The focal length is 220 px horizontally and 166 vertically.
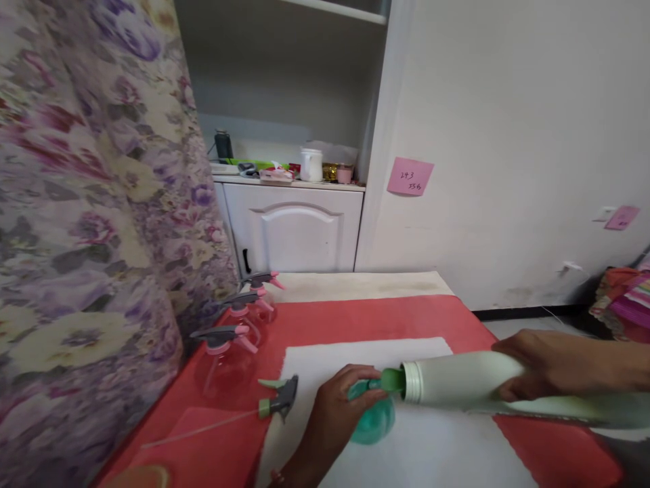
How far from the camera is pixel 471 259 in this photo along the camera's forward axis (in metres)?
0.921

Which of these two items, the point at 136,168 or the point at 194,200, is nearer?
the point at 136,168

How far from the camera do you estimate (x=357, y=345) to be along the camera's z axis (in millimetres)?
502

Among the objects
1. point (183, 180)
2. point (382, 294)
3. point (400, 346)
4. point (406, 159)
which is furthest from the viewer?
point (382, 294)

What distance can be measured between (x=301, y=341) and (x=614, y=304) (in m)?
1.491

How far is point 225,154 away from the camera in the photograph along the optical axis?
0.863 m

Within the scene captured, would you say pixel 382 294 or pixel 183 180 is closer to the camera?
pixel 183 180

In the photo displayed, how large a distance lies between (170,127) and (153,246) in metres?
0.319

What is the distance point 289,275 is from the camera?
865 millimetres

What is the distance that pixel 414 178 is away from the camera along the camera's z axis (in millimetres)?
681

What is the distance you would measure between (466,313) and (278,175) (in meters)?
0.802

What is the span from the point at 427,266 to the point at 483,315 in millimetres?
901

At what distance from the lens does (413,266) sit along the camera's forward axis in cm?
87.5

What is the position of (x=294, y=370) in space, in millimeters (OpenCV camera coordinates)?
(-56, 329, 457)

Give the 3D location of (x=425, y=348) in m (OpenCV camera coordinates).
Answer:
(0.231, 0.321, 0.477)

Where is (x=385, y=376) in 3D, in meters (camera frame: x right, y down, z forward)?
(0.088, 0.249, 0.307)

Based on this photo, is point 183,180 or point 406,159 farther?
point 406,159

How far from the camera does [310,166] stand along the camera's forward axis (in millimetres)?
717

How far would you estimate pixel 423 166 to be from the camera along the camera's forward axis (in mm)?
661

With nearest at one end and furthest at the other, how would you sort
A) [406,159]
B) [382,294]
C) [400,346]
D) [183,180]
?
1. [400,346]
2. [183,180]
3. [406,159]
4. [382,294]

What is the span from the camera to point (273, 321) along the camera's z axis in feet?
2.027

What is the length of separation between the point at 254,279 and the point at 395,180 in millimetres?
558

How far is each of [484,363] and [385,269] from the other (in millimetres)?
661
